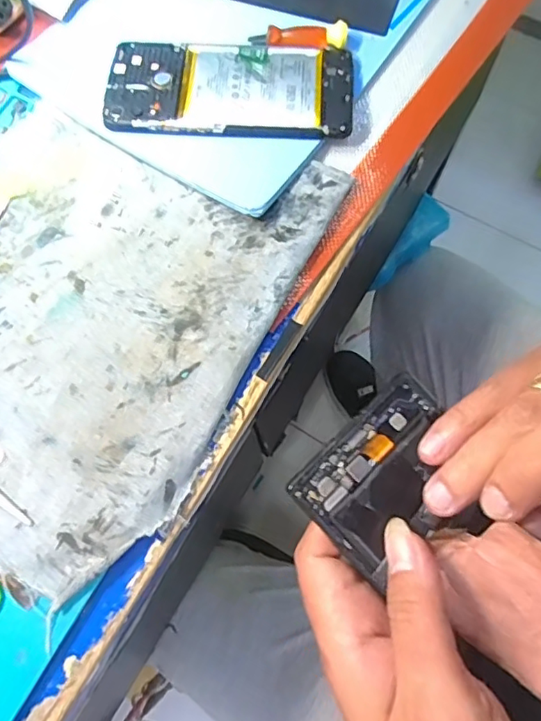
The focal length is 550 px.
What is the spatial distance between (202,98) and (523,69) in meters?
1.281

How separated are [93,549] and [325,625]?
0.127m

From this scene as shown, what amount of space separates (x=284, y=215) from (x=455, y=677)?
0.800 feet

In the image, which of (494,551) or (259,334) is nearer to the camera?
(494,551)

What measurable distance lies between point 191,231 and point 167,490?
0.153m

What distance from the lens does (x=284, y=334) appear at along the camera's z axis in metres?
0.324

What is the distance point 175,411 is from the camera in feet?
0.997

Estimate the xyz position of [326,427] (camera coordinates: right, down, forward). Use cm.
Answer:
(11.0, 12.9, 110.6)

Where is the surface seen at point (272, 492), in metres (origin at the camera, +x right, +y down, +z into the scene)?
(0.003, 0.248, 1.067)

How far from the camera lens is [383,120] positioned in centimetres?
36.1

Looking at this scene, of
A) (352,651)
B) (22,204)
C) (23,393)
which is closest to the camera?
(352,651)

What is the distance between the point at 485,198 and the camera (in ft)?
4.030

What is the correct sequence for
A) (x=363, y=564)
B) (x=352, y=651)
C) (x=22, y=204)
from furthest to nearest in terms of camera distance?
1. (x=22, y=204)
2. (x=363, y=564)
3. (x=352, y=651)

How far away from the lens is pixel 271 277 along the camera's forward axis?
1.052ft

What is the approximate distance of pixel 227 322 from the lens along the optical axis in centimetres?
31.6

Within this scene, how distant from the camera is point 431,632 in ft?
0.684

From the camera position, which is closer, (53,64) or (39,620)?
(39,620)

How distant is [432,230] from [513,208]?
74.3 centimetres

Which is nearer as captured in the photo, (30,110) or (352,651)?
(352,651)

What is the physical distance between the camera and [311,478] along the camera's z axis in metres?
0.242

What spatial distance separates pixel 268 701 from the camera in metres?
0.482

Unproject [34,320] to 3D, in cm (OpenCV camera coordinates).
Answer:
(-14.1, -2.4, 32.2)

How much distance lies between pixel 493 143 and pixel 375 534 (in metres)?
1.258
